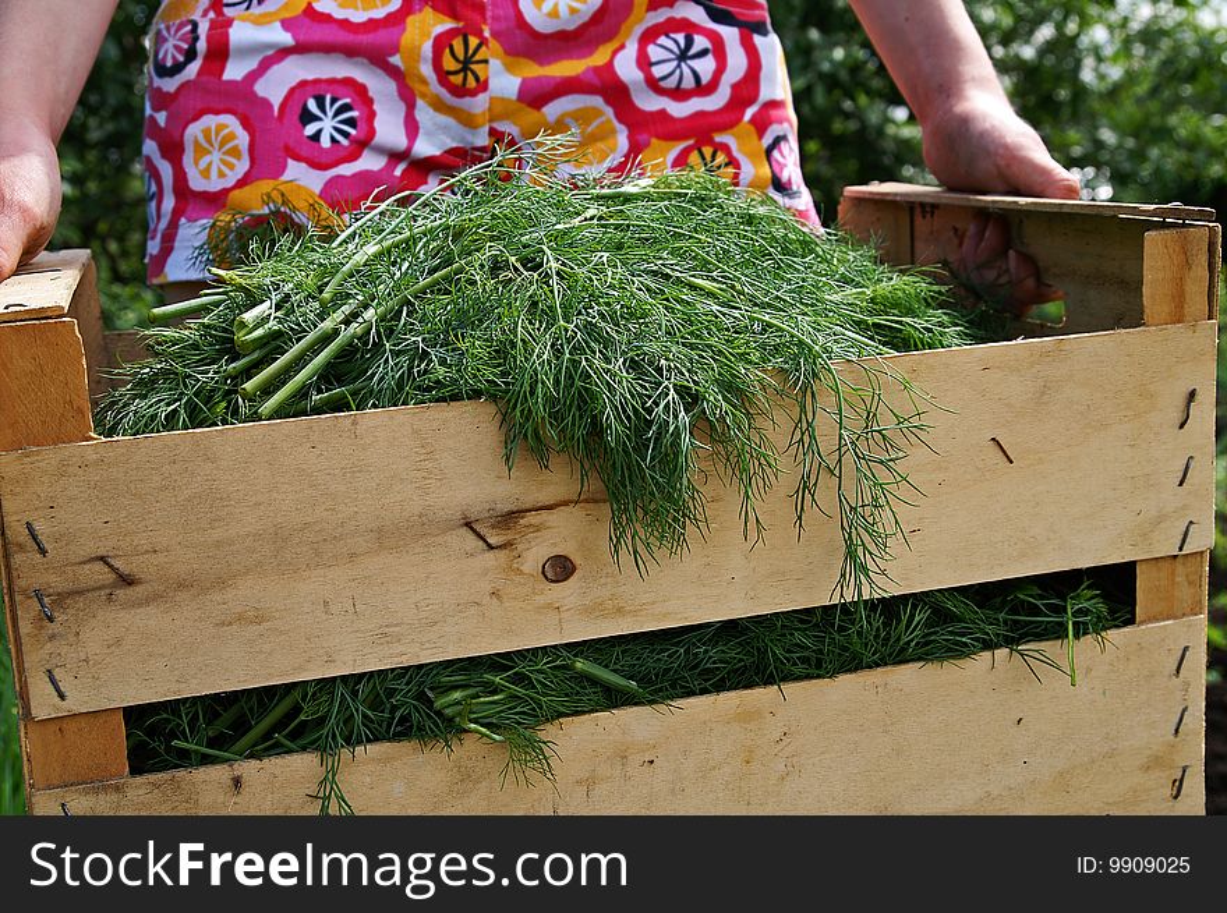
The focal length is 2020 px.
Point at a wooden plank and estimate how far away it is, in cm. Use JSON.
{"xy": [785, 753], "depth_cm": 89.3}
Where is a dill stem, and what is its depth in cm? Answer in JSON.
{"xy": [349, 338], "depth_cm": 83.4}
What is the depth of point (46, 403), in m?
0.796
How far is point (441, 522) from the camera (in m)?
0.828
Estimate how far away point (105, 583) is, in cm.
80.4
